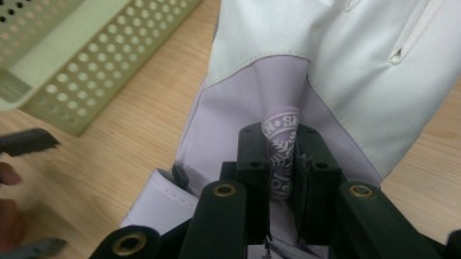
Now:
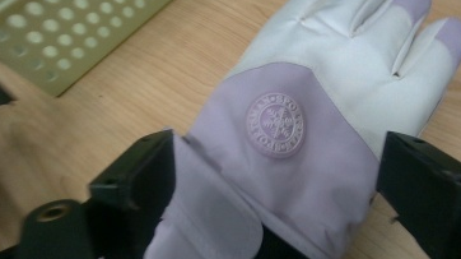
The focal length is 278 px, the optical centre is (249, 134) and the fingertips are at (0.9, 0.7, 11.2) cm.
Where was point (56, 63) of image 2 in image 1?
[76, 112]
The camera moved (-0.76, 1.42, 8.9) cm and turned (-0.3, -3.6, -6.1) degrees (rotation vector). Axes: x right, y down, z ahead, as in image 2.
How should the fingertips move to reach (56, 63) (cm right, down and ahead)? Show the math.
Match in image 1: (76, 112)
Lens distortion: small
Without the rotation = (76, 112) rotated by (0.3, 3.6, 6.1) degrees = (102, 95)
Shift in x = 102 - 56 = 46 px
Pixels from centre = 102 - 249 = -147 px
Depth = (focal length * move right - pixels from centre * move ahead) / shift = (278 * (-0.76) - (-147) * 8.9) / 46 = (-211.28 - (-1308.3)) / 46 = 1097.02 / 46 = 23.8 cm
Right of the camera = (x - centre x) * depth / focal length = (56 - 249) * 23.8 / 278 = -16.5 cm
Down from the camera = (y - centre y) * depth / focal length = (63 - 134) * 23.8 / 278 = -6.1 cm
From the fingertips = (right, down, depth) - fingertips = (-16.5, -6.1, 23.8) - (0.9, 0.7, 11.2) = (-17.4, -6.8, 12.6) cm
If I closed now, would that point be between the fingertips? no
